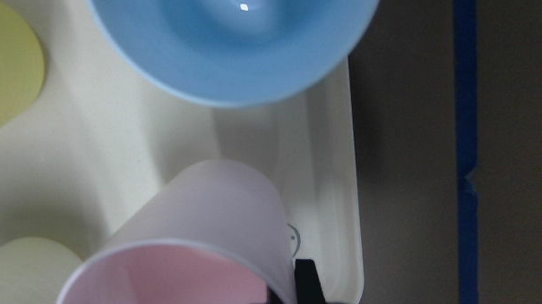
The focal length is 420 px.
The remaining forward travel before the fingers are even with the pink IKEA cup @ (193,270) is 0.028 metres.
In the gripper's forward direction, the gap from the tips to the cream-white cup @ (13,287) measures 0.021 metres.
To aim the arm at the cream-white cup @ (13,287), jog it 0.121 metres to the left and 0.012 metres down.
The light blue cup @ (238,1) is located 0.123 metres from the end effector's fingertips.
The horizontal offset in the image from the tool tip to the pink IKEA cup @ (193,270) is 0.042 metres to the left.
